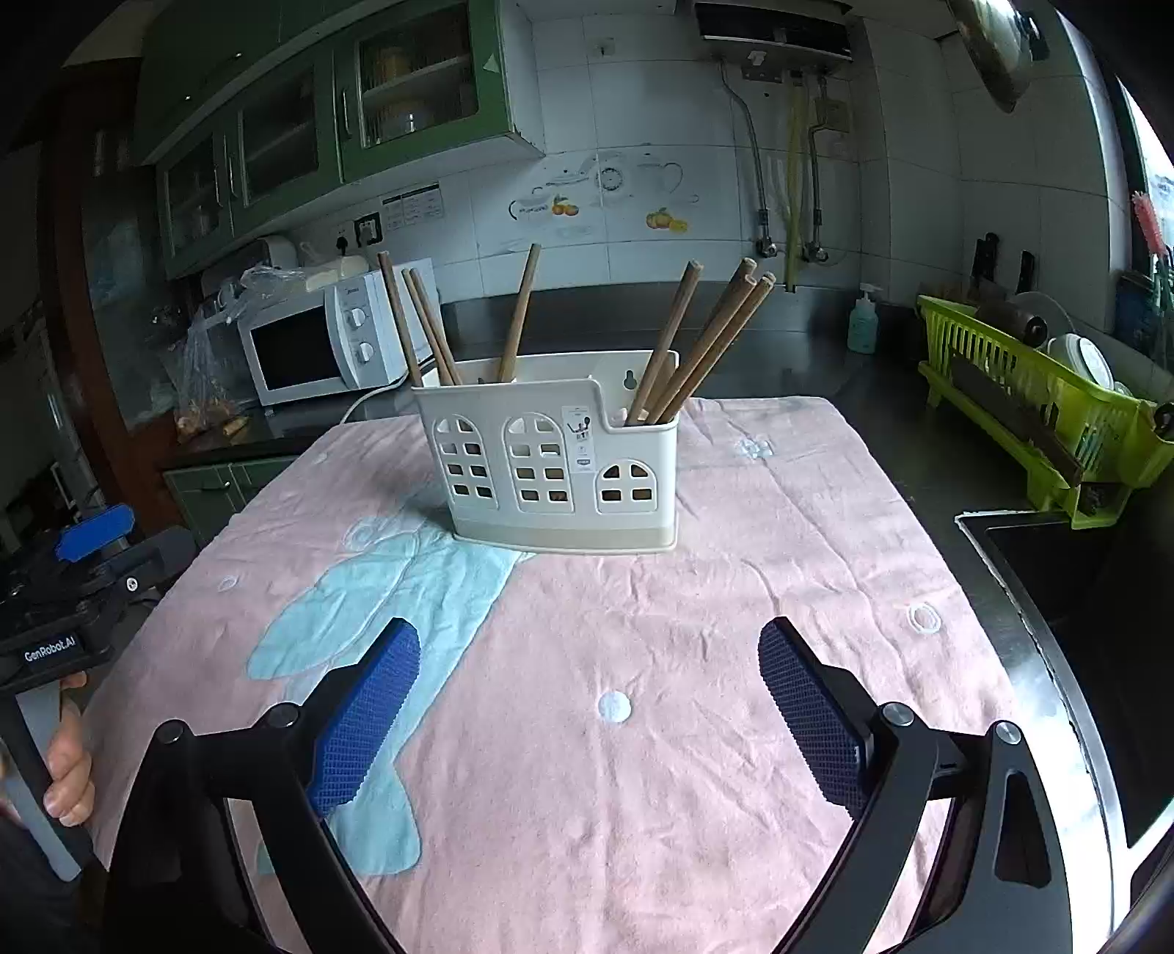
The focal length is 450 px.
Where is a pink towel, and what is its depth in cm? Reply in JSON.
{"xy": [682, 826], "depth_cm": 17.7}
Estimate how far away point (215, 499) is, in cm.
86.9
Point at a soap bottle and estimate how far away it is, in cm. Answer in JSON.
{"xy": [862, 323], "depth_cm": 81.0}
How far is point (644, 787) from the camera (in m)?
0.198
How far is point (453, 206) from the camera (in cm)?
94.2
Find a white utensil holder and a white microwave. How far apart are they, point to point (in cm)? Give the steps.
White utensil holder: pixel (540, 465), depth ≈ 32.3 cm
White microwave: pixel (332, 339), depth ≈ 78.5 cm
Gap in the image plane ≈ 57.7 cm
Depth gap = 78.5 - 32.3 = 46.2 cm
Distance = √(gap in the image plane² + depth gap²) = √(57.7² + 46.2²) = 73.9 cm
